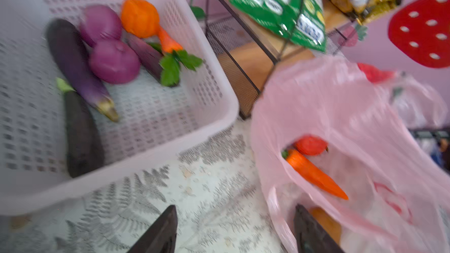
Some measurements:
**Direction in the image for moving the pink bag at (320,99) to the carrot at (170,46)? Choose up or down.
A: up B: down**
A: up

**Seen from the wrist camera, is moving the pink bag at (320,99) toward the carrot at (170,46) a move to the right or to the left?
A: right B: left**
B: left

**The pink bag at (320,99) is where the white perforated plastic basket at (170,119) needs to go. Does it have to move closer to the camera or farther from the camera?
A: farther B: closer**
B: closer

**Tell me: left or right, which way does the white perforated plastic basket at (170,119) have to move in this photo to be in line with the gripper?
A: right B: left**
A: right

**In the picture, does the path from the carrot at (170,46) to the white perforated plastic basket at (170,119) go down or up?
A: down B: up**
A: down

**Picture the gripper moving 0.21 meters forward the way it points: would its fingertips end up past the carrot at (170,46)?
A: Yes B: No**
B: No

